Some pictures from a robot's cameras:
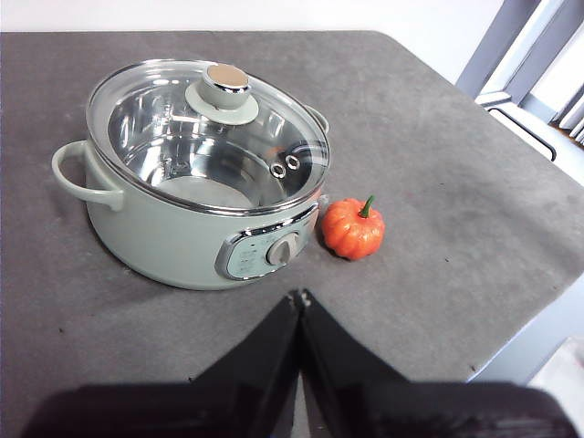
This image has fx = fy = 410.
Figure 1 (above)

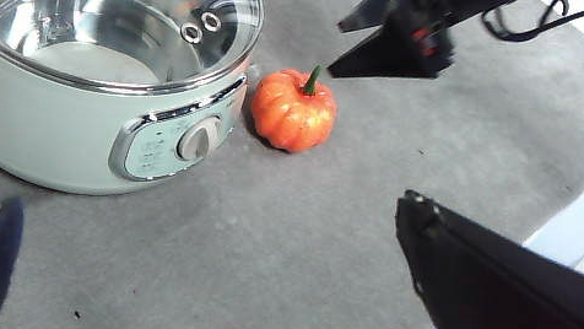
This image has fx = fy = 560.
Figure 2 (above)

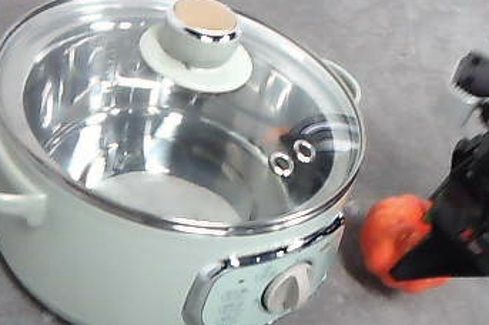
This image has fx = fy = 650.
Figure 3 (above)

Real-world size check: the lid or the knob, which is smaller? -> The knob
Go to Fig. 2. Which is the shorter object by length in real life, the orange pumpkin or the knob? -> The knob
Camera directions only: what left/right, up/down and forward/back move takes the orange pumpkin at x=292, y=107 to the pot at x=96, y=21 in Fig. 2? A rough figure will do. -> Left: 18 cm, up: 8 cm, forward: 1 cm
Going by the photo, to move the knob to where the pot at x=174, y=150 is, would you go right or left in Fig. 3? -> Left
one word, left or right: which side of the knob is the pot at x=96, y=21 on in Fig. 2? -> Left
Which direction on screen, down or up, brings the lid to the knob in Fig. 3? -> Down
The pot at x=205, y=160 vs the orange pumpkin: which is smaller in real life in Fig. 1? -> The orange pumpkin
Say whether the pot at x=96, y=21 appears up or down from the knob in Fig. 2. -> Up
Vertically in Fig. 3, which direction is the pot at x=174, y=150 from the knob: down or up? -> Up
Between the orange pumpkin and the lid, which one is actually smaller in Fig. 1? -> The orange pumpkin
